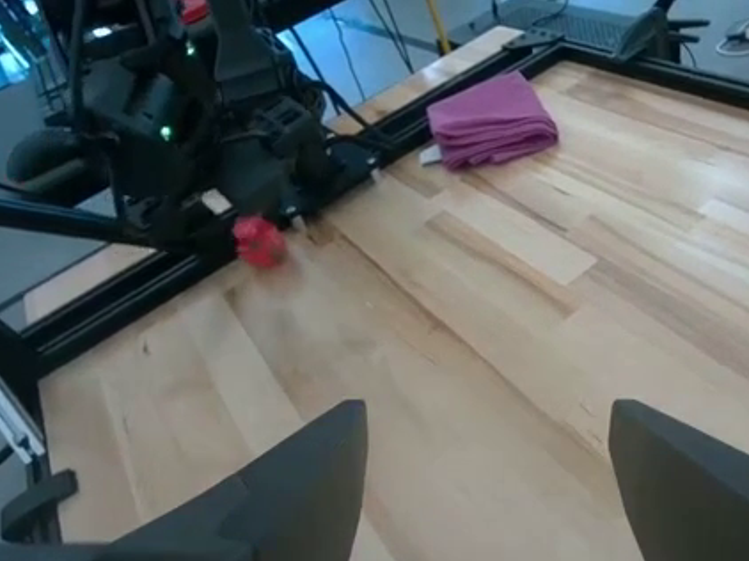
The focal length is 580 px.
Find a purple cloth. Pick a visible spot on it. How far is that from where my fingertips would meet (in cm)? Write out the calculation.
Where the fingertips would meet: pixel (498, 417), depth ≈ 10.9 cm
Purple cloth: pixel (492, 123), depth ≈ 63.1 cm
Ahead = object depth − fingertip depth = 63.1 − 10.9 = 52.2 cm
Right of the fingertips ≈ 4.4 cm
Down from the fingertips ≈ -23.4 cm
Total distance = √(ahead² + right² + down²) = √(52.2² + 4.4² + (-23.4)²) = 57.4 cm
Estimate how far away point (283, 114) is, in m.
0.516
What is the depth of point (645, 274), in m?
0.470
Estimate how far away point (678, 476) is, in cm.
8.1
